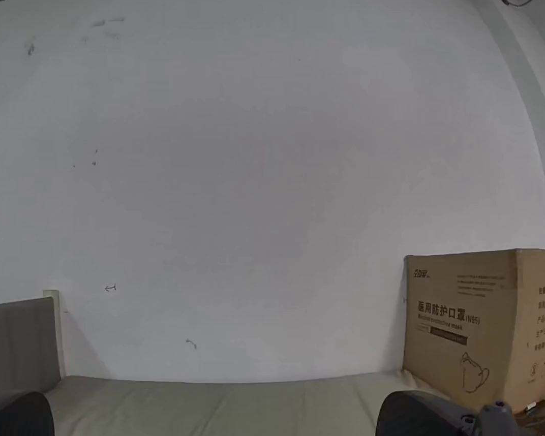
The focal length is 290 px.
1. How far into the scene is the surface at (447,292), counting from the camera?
0.93 m
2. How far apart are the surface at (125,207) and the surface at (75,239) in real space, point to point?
0.27 m
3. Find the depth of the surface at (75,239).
1.02 m
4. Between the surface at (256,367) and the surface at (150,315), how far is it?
0.48 m
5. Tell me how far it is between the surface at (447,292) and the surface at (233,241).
0.84 m
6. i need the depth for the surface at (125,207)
1.08 m
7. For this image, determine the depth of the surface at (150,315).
1.02 m
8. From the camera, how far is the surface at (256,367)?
1.05 m
